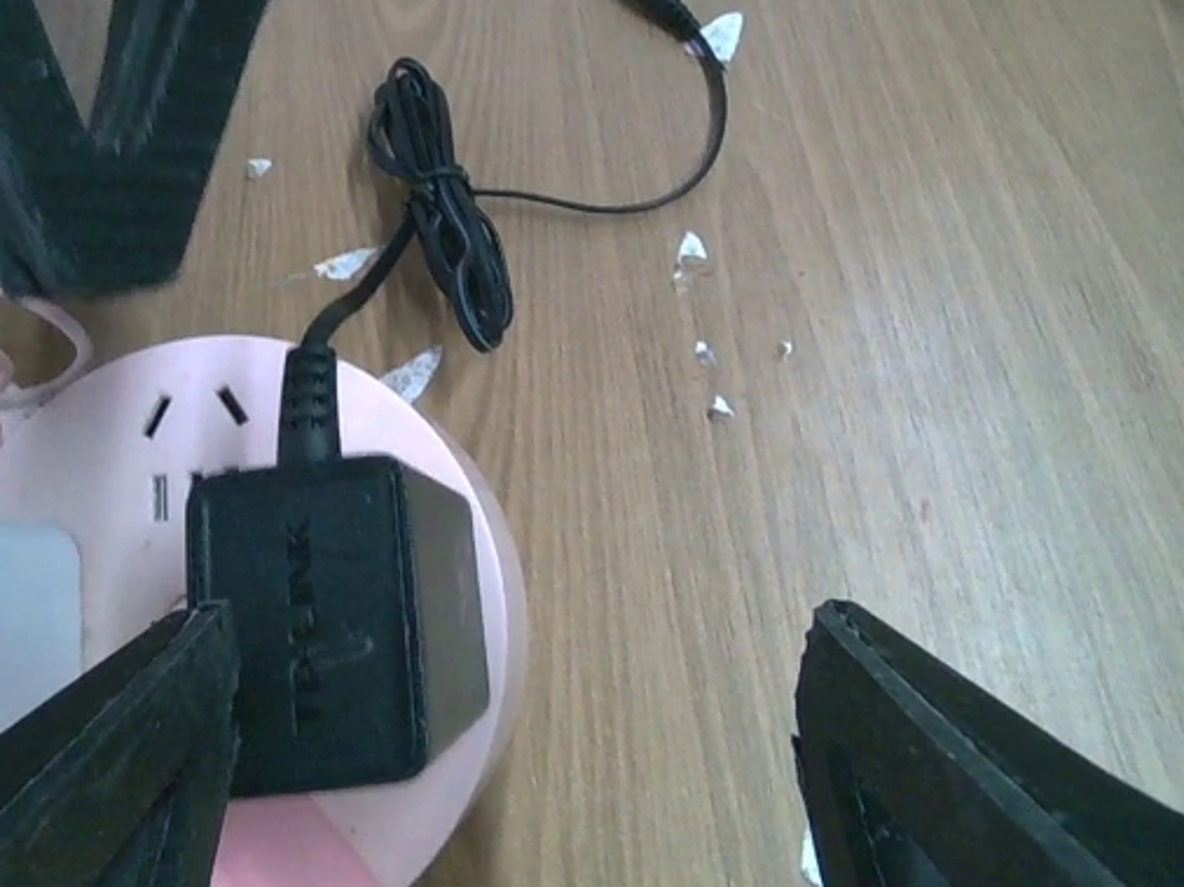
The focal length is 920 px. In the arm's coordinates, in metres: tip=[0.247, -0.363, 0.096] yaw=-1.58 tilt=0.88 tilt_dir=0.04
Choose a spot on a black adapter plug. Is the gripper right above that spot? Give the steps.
Black adapter plug: at (324, 619)
Going straight down, the gripper lands at: (545, 705)
Gap right in the picture ≈ -0.020 m
Gap up in the picture ≈ 0.005 m
Picture right, in the arm's axes = (cos(yaw), sin(yaw)) = (cos(-1.58), sin(-1.58)) = (-0.009, -1.000)
Picture up, in the arm's axes = (-sin(yaw), cos(yaw)) = (1.000, -0.009)
Move = gap right * picture right + gap up * picture up = -0.020 * (-0.009, -1.000) + 0.005 * (1.000, -0.009) = (0.005, 0.020) m
Goal = tip + move = (0.247, -0.363) + (0.005, 0.020) = (0.252, -0.343) m
Distance to move = sqrt(0.005^2 + 0.020^2) = 0.021 m
Lined up (within 0.02 m)? 0.021 >= 0.02, so no
